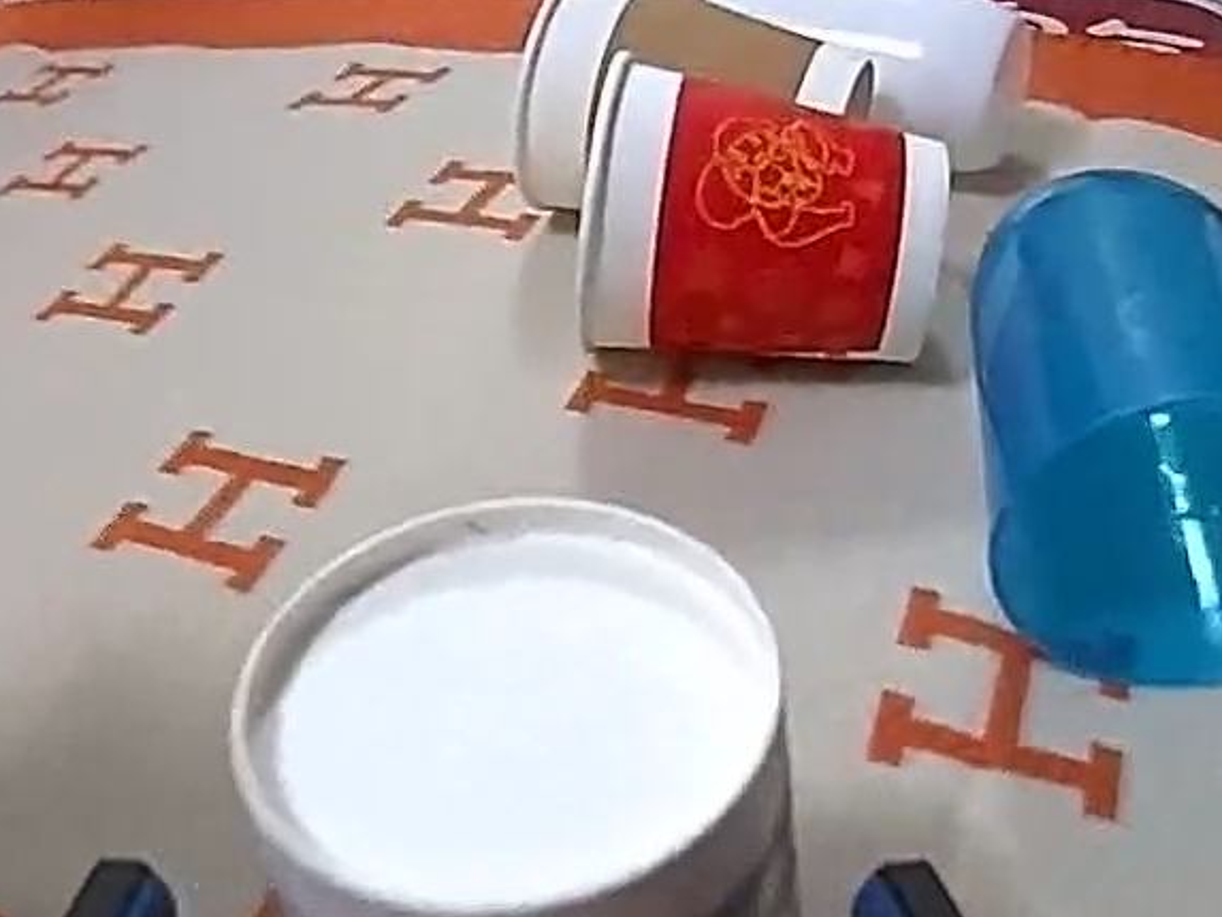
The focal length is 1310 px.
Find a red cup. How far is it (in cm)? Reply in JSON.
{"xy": [747, 224], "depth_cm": 26.7}
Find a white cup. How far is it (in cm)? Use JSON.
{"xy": [950, 52], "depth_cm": 33.4}
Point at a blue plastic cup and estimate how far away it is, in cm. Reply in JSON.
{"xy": [1186, 493], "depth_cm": 21.3}
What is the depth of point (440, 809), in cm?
11.7
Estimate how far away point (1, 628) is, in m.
0.268
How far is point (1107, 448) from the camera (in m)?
0.193
